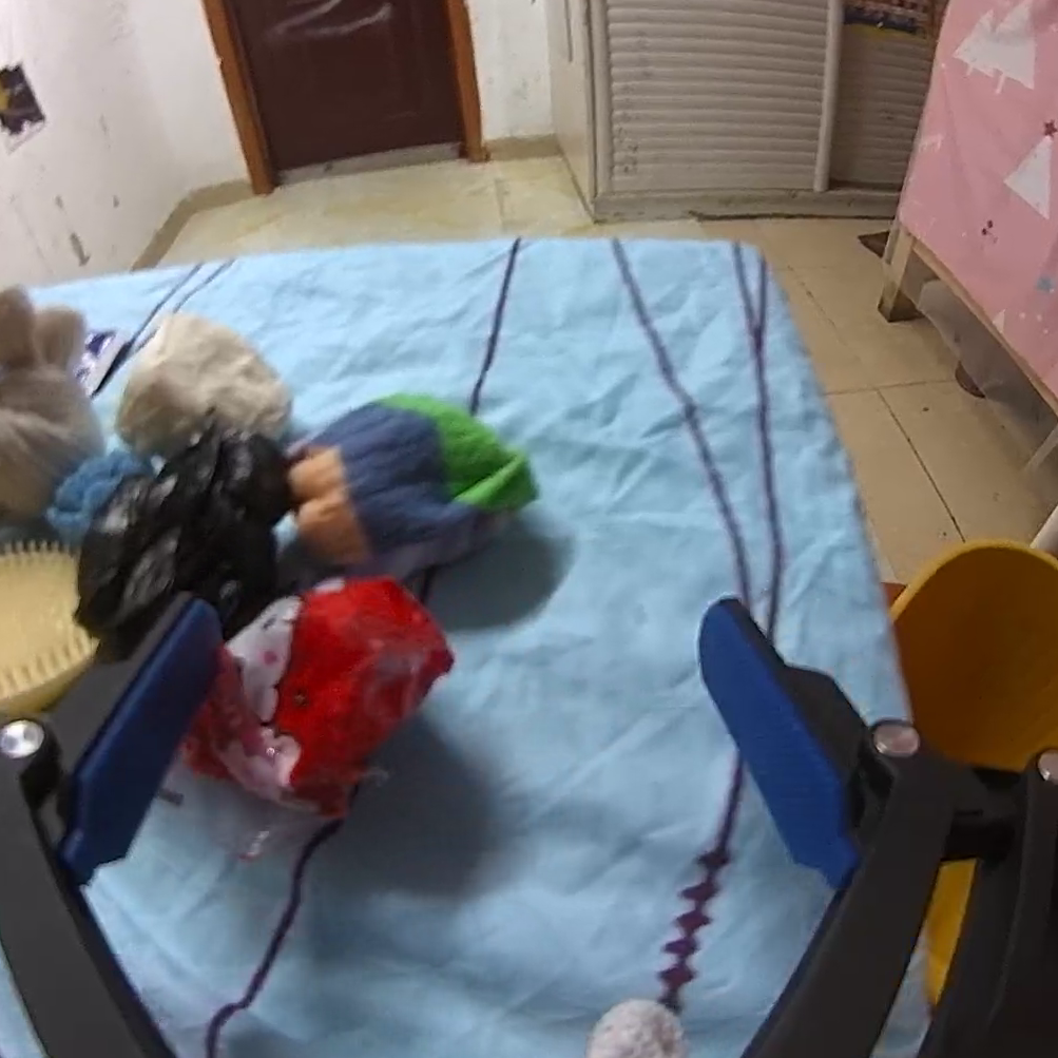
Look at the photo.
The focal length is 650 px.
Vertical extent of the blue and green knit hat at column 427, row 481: 1.3 inches.
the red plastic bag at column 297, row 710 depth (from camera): 4.2 inches.
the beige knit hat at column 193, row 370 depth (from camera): 7.2 inches.
